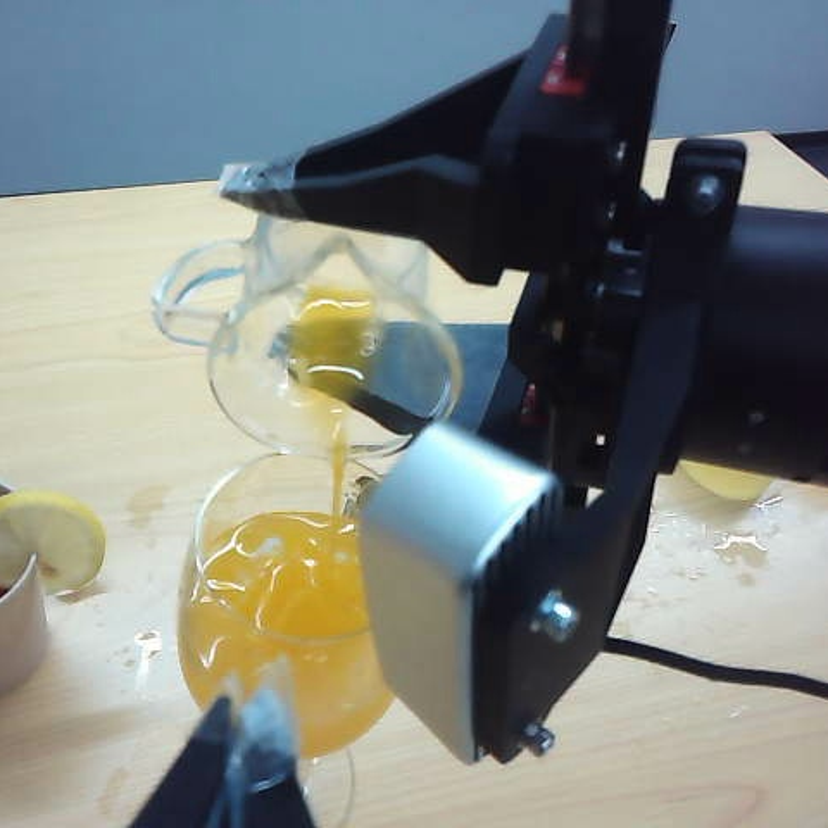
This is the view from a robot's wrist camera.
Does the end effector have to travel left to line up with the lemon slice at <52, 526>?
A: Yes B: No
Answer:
A
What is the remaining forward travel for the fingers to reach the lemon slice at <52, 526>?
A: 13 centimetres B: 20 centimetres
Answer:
B
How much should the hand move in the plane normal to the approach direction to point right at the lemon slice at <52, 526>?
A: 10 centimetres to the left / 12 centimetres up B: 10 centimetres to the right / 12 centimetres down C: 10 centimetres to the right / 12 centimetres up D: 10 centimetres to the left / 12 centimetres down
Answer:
D
